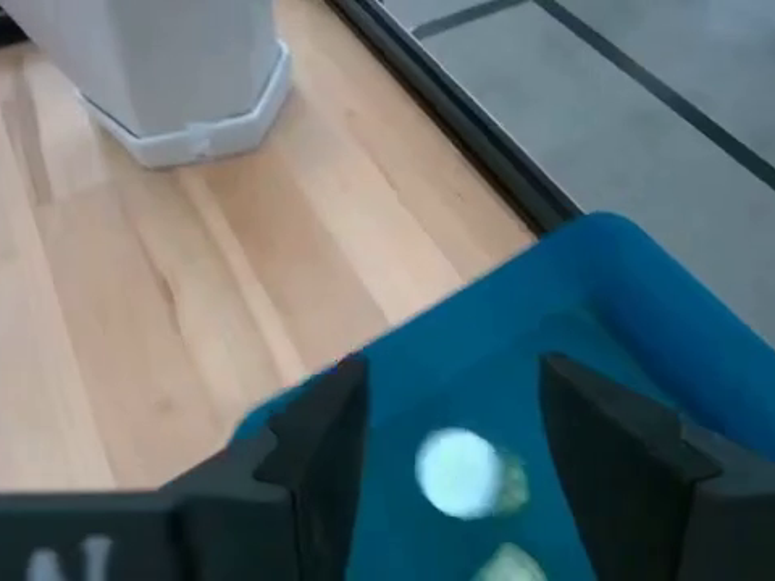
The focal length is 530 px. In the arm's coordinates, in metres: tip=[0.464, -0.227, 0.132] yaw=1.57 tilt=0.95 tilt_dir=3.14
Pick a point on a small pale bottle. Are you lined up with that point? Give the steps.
Small pale bottle: pixel (464, 473)
Going straight down, the gripper lands at: (438, 510)
Offset right in the picture ≈ 0.011 m
Offset up in the picture ≈ 0.015 m
Picture right, in the arm's axes = (cos(yaw), sin(yaw)) = (cos(1.57), sin(1.57)) = (0.001, 1.000)
Picture up, in the arm's axes = (-sin(yaw), cos(yaw)) = (-1.000, 0.001)
Move = offset right * picture right + offset up * picture up = 0.011 * (0.001, 1.000) + 0.015 * (-1.000, 0.001) = (-0.015, 0.011) m
Goal = tip + move = (0.464, -0.227) + (-0.015, 0.011) = (0.449, -0.216) m
Distance to move = sqrt((-0.015)^2 + 0.011^2) = 0.019 m
Lined up (within 0.02 m)? 0.019 < 0.02, so yes
